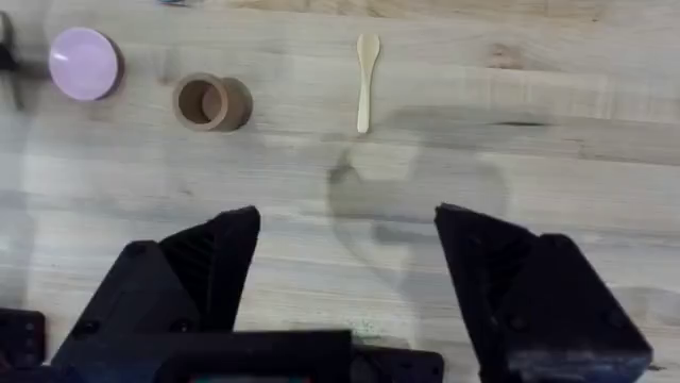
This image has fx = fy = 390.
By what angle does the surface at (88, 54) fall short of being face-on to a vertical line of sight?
7 deg
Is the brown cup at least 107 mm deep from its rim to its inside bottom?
nope
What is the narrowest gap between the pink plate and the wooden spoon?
269 mm
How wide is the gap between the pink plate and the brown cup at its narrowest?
94 mm
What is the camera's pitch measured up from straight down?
9 deg
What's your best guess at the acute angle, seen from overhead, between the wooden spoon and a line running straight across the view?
90 deg
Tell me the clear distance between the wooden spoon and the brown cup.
118 mm
